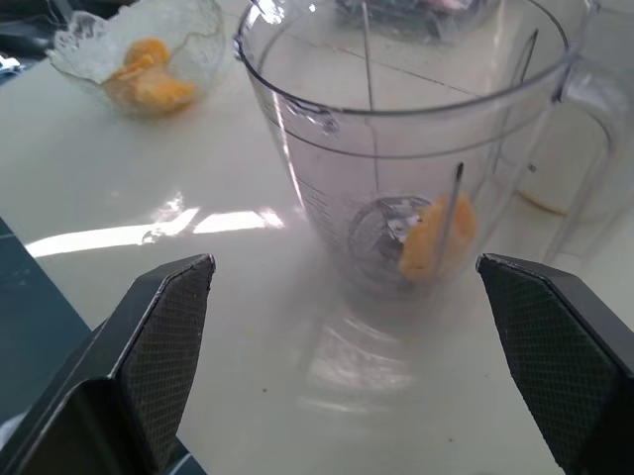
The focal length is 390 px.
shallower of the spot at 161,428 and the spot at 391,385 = spot at 161,428
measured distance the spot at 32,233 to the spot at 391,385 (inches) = 13.8
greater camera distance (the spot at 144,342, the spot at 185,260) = spot at 185,260
